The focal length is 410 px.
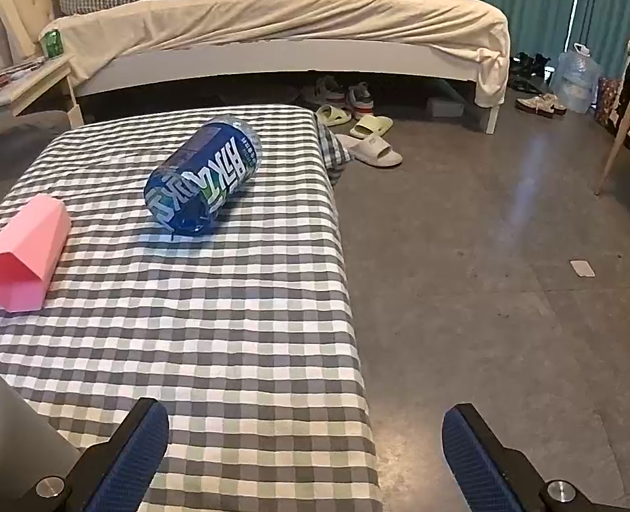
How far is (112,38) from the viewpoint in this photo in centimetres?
133.0

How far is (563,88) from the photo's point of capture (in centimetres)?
224.8

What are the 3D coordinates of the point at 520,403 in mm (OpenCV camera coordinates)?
(447, 309, 759)

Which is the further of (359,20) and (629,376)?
(359,20)

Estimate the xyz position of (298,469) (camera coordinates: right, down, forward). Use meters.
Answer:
(-0.008, 0.114, 0.198)

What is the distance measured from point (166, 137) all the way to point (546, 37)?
3685 millimetres

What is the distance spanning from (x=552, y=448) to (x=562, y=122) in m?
2.059

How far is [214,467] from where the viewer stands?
19.7 centimetres

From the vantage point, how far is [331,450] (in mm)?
207

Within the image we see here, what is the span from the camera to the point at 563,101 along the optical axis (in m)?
2.276

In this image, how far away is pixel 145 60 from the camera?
55.31 inches

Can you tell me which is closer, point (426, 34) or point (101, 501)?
point (101, 501)

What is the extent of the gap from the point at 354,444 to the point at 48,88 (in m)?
1.558

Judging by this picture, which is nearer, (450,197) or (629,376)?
(629,376)

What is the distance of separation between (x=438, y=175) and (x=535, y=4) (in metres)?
2.643

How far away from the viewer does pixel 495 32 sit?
140.1 cm

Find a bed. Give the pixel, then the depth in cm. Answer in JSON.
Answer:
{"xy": [281, 23], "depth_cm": 138.3}

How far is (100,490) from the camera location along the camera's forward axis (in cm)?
6.6
